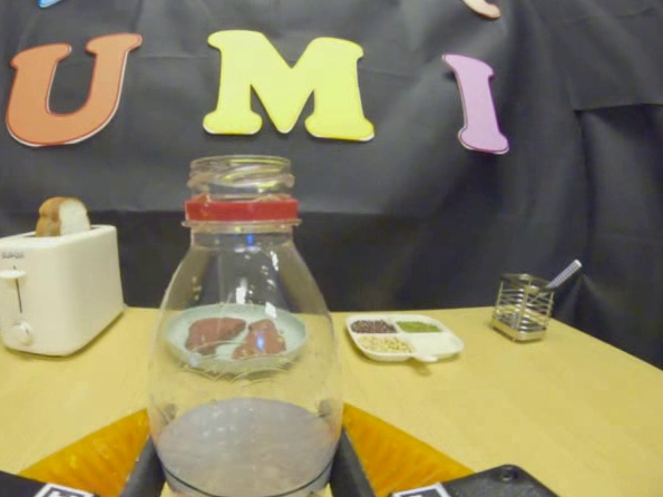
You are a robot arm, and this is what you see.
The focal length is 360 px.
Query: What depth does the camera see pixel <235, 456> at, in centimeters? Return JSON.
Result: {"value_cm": 8.4}
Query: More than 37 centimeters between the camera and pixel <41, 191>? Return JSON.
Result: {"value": true}
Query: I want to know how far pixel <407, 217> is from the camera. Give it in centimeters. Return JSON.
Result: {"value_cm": 73.9}
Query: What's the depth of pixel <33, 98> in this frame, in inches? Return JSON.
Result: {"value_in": 19.7}
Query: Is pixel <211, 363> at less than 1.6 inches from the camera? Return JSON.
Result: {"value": false}
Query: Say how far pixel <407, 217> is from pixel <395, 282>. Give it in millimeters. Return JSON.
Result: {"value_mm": 152}
